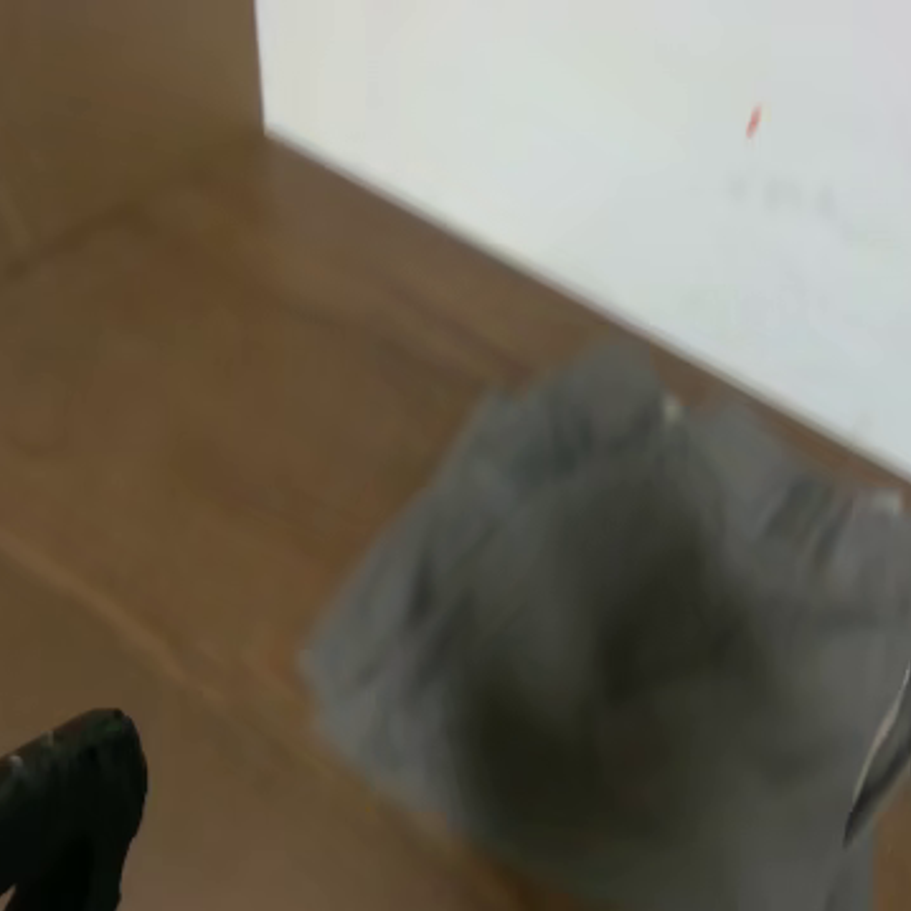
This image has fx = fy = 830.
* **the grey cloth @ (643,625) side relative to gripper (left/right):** Right.
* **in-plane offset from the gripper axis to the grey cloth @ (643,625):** 5.1 centimetres right; 16.7 centimetres down.
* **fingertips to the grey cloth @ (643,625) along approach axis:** 24.1 centimetres.
